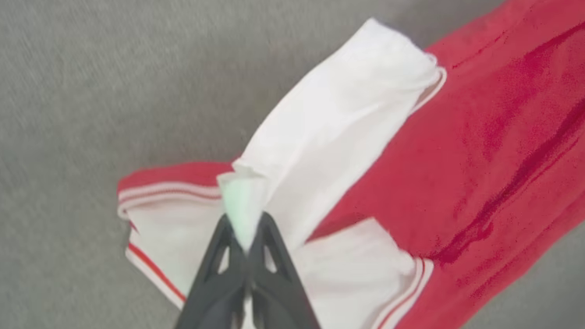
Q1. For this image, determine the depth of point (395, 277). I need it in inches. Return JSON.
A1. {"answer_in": 10.0}

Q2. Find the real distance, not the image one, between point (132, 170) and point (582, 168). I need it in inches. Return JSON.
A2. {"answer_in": 12.7}

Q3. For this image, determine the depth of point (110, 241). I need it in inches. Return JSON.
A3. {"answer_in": 8.5}

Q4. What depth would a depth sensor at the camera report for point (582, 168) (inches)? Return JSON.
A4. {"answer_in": 12.0}

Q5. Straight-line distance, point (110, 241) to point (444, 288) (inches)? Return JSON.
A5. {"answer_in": 8.5}

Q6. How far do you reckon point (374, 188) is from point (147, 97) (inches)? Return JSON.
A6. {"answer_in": 6.2}

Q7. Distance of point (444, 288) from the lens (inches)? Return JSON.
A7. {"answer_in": 10.5}

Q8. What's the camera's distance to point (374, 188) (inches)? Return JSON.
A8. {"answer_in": 10.3}

